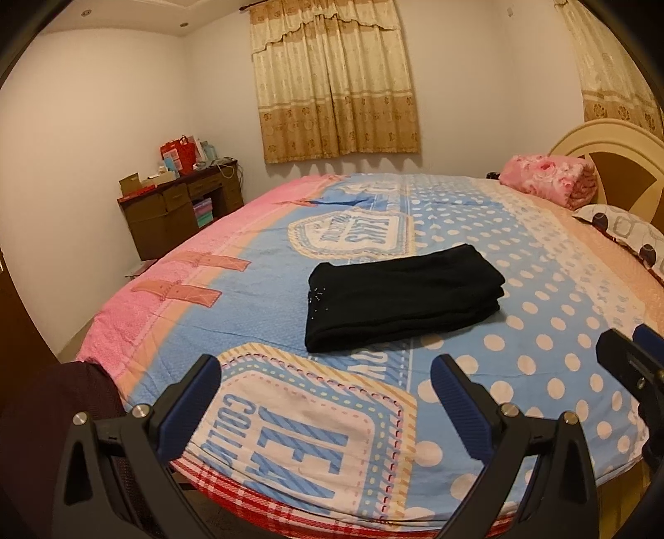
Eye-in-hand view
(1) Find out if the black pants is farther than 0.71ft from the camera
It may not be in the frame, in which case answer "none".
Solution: yes
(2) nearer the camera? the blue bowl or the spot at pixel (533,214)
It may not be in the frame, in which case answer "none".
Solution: none
